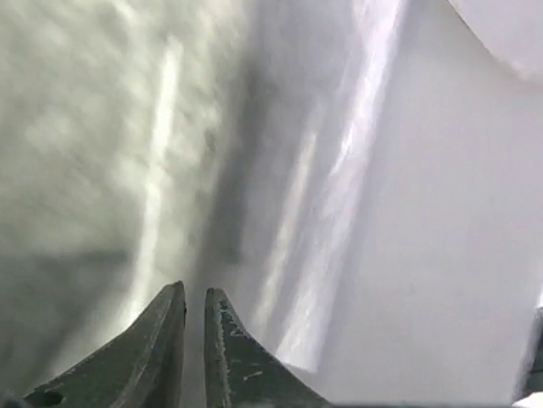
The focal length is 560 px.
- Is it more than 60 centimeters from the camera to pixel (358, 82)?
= No.
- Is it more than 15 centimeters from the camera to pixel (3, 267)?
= No.
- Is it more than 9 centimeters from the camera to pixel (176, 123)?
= Yes.
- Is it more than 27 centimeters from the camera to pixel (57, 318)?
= No.
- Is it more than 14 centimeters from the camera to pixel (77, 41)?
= No.
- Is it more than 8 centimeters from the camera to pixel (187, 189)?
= Yes.
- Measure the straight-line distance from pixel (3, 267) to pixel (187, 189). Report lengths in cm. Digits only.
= 8.6
